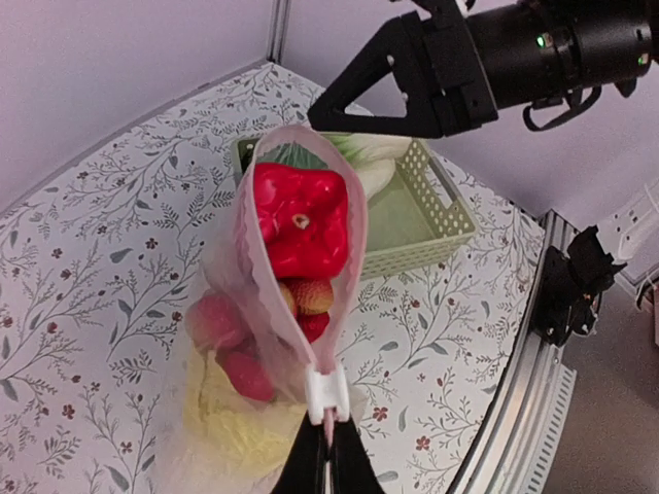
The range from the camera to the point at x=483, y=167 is 0.68 metres.
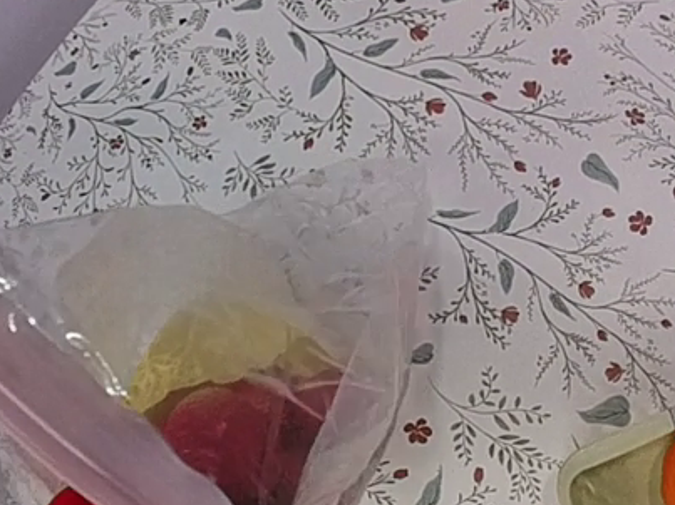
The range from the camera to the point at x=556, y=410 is 0.33 metres.
